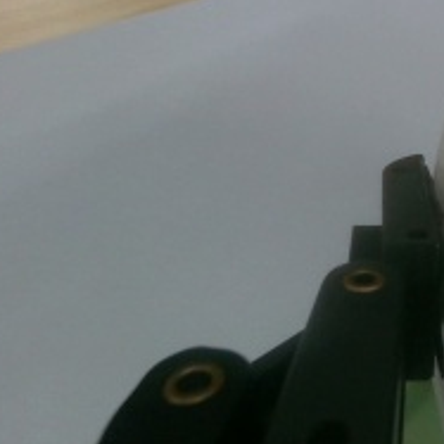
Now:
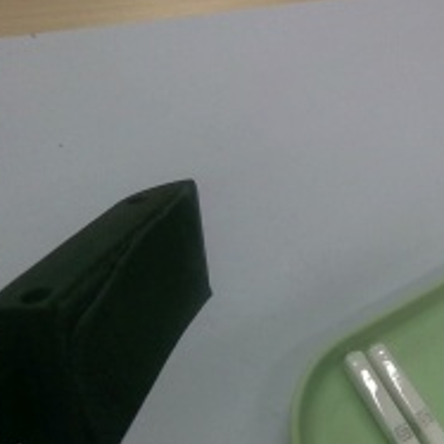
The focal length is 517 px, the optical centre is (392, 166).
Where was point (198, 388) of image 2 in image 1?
out of view
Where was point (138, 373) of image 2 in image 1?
on the gripper
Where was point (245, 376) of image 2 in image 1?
out of view
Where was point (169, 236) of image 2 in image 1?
on the gripper
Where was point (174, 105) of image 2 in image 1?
out of view
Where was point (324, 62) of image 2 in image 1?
out of view
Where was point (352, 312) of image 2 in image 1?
out of view
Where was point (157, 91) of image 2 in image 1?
out of view
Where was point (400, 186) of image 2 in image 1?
out of view
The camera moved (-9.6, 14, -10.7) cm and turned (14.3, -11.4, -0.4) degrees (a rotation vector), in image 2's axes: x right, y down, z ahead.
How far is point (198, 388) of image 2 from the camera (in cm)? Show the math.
In image 1: out of view, so can't triangulate
Estimated depth ≈ 17.6 cm
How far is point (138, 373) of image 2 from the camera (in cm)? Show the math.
In image 1: it moves with the camera, so can't triangulate
Estimated depth ≈ 7.1 cm
